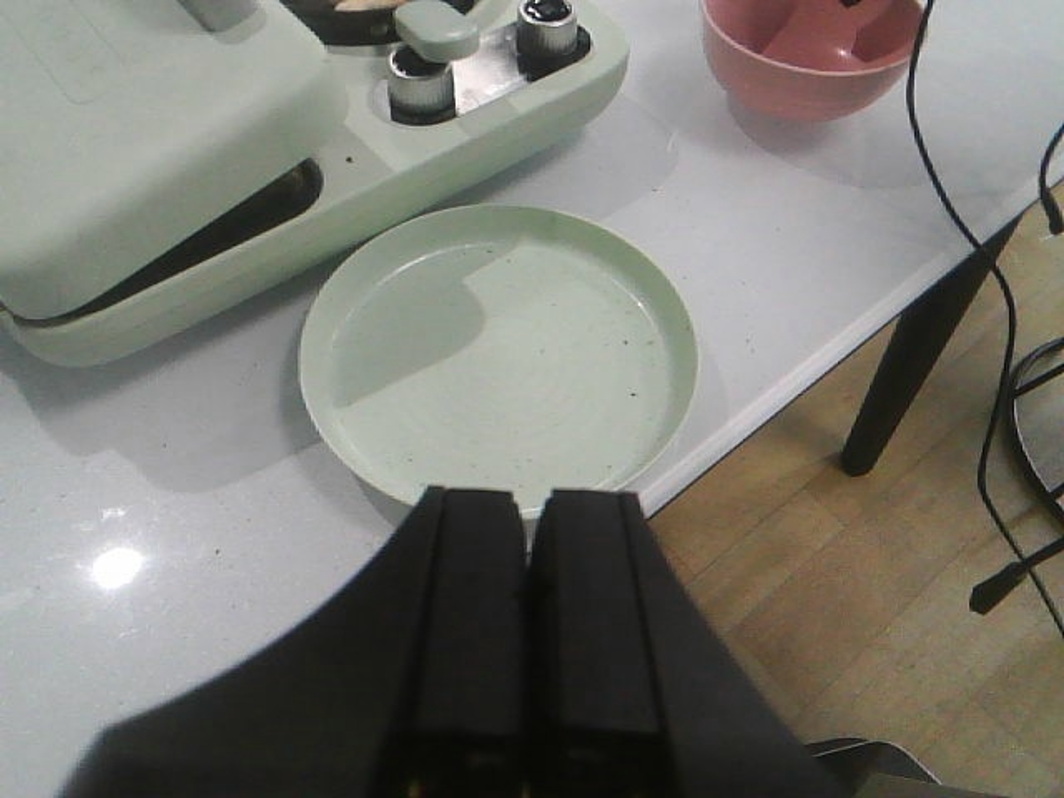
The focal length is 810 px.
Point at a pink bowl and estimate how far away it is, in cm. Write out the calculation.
Pixel: (800, 75)
Edge pixels: (709, 60), (908, 60)
Size in the image = 908 - 709 = 199 px
Actual size ≈ 10.9 cm
Distance = focal length × actual size / size in the image = 810 × 10.9 / 199 = 44.4 cm
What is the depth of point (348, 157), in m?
0.395
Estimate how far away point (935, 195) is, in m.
0.482
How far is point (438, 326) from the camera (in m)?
0.402
